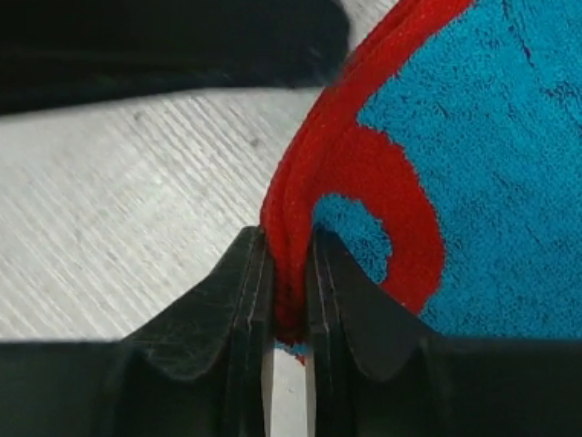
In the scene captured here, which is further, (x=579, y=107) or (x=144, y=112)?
(x=144, y=112)

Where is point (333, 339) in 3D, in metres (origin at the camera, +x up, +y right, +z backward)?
(-0.016, 0.006, -0.080)

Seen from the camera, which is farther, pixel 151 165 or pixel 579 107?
pixel 151 165

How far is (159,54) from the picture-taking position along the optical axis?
84 millimetres

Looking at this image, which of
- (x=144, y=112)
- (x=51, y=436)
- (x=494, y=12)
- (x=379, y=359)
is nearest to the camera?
(x=51, y=436)

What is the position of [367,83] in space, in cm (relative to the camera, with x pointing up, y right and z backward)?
(3.0, 1.7, -13.2)

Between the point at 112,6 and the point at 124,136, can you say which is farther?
the point at 124,136

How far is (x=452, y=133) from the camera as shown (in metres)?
0.136

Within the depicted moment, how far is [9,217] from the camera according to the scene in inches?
8.11

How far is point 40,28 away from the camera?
0.074 metres

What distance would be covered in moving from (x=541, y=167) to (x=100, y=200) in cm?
13.5

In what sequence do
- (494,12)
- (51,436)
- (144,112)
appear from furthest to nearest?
(144,112) → (494,12) → (51,436)

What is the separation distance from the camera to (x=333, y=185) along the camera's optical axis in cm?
13.6

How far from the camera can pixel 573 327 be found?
0.476 feet

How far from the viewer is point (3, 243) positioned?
208 mm

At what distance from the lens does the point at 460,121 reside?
13.5 centimetres

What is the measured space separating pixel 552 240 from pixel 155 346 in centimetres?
10.2

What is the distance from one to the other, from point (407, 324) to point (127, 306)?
136 mm

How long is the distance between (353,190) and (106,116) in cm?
9.6

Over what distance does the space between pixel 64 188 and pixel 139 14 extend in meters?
0.133

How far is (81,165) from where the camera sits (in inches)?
7.76

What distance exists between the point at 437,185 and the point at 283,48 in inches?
2.33

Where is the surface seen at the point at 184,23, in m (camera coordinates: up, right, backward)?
(0.028, -0.015, -0.084)
